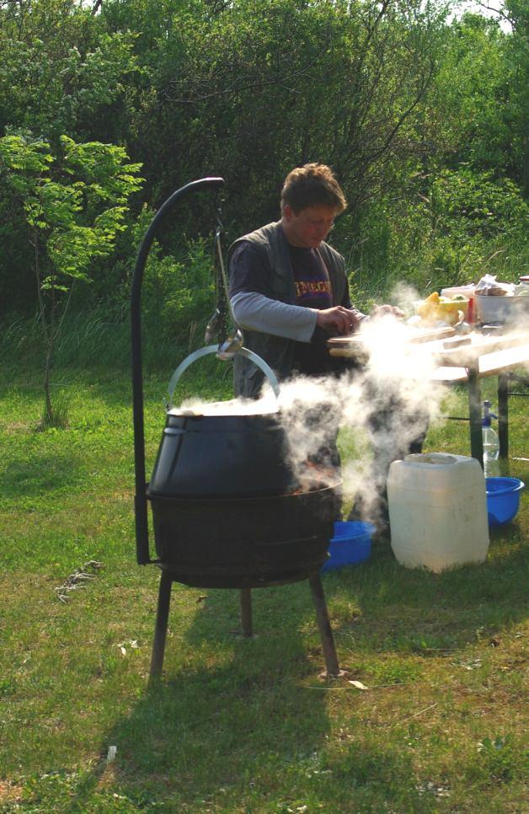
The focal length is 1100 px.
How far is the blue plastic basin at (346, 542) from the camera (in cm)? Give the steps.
Endpoints: (324, 570), (373, 526)
Physical size ≈ 31.2 cm
Apparent size = √((373 − 324)² + (570 − 526)²) = 66 px
Distance = focal length × physical size ÷ apparent size = 1100 × 31.2 ÷ 66 = 520.0 cm
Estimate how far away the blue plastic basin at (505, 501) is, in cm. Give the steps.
Endpoints: (504, 477), (504, 525)
Physical size ≈ 24.8 cm
Apparent size = 525 − 477 = 48 px
Distance = focal length × physical size ÷ apparent size = 1100 × 24.8 ÷ 48 = 568.3 cm
